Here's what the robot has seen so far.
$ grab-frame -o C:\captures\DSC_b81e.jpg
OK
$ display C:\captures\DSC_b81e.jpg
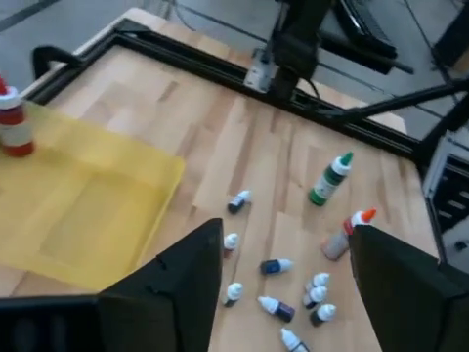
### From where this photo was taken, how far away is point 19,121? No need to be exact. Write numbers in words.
sixteen inches

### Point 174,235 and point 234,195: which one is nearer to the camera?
point 174,235

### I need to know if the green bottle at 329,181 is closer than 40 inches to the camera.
yes

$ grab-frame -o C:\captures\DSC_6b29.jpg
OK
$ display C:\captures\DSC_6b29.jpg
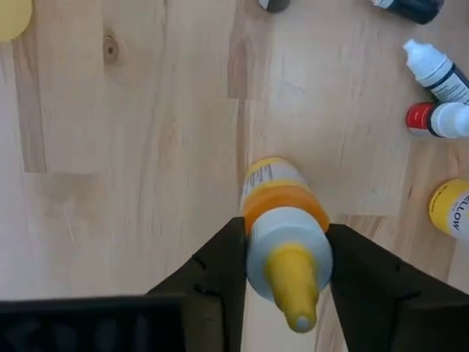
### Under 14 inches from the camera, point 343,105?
yes

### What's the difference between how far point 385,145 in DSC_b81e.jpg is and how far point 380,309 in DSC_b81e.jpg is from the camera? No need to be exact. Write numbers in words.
twenty-five inches

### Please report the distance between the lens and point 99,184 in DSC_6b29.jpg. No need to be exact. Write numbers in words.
seven inches

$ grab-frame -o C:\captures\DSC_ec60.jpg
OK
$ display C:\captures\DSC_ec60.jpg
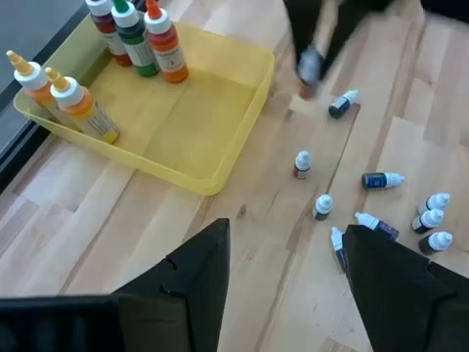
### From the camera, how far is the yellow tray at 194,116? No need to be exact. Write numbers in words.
seventeen inches

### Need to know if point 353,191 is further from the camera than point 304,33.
yes

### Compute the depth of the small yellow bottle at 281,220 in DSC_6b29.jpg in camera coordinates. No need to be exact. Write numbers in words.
four inches

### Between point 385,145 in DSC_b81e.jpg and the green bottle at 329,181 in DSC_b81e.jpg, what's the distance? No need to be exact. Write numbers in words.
twelve inches

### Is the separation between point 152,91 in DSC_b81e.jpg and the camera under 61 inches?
yes

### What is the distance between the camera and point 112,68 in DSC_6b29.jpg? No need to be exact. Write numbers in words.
seven inches

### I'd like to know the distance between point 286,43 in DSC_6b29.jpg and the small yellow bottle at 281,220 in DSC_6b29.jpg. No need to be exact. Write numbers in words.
four inches

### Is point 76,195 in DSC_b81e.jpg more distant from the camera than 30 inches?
no

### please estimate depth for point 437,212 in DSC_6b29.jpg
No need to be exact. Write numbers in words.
seven inches

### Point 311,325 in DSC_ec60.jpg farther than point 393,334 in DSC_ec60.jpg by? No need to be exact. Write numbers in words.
nine inches

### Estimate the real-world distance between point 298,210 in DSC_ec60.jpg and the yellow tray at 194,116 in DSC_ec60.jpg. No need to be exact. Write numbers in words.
seven inches

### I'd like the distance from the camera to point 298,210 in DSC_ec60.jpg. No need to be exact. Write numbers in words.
fourteen inches

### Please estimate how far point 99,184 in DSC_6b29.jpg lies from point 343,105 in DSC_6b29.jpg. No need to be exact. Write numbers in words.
six inches

